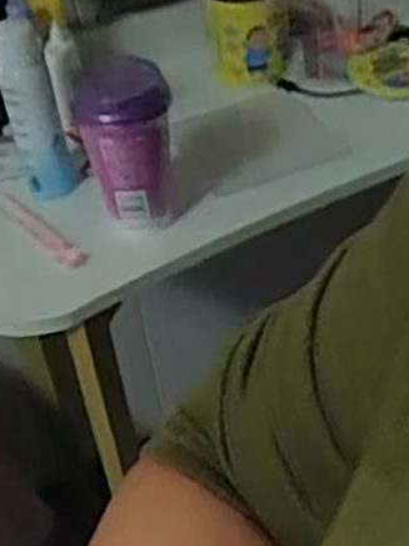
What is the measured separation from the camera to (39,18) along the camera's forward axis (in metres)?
1.026

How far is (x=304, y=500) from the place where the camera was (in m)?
0.296

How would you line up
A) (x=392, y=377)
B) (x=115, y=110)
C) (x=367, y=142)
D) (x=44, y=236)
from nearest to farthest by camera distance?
(x=392, y=377), (x=115, y=110), (x=44, y=236), (x=367, y=142)

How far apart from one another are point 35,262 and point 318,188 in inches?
10.60

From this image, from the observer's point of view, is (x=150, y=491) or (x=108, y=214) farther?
(x=108, y=214)

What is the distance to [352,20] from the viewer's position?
1.134 meters

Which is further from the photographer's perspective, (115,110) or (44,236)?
(44,236)

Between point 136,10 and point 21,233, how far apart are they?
0.359 meters

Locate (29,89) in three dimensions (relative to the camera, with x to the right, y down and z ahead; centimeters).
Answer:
(-15.6, -16.3, 90.4)

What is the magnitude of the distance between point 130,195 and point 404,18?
1.565 feet

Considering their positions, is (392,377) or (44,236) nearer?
(392,377)

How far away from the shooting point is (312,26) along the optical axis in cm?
111.8

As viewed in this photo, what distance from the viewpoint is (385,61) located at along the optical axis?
105.6cm

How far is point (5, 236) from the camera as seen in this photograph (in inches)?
34.90

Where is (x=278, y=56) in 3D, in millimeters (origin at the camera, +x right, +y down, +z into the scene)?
(81, -233, 1076)

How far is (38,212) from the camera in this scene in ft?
2.951

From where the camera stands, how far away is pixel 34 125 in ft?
3.031

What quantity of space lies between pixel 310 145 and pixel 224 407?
684 millimetres

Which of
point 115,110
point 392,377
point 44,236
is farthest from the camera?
point 44,236

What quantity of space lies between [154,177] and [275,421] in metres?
0.564

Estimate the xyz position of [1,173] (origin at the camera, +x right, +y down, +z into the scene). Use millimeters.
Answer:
(-195, -95, 965)

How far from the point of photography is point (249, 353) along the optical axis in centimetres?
31.6

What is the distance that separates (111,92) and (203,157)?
173mm
